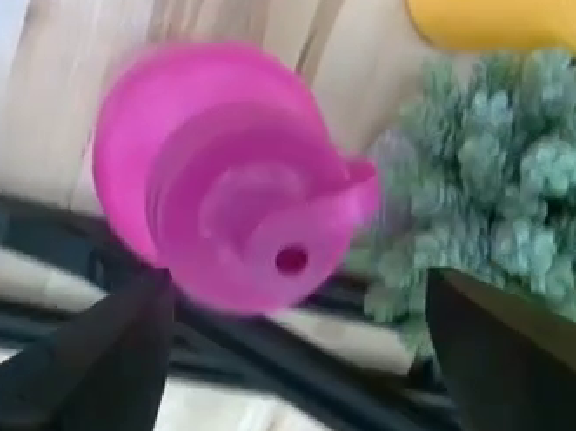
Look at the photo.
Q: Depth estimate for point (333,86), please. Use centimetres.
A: Around 30.4 cm.
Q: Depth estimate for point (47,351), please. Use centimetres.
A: Around 6.9 cm.
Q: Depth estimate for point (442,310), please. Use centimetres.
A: Around 10.2 cm.
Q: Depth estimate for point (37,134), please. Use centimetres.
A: Around 26.6 cm.
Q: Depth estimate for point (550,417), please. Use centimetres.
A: Around 7.3 cm.
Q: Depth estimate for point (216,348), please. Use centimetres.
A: Around 24.1 cm.
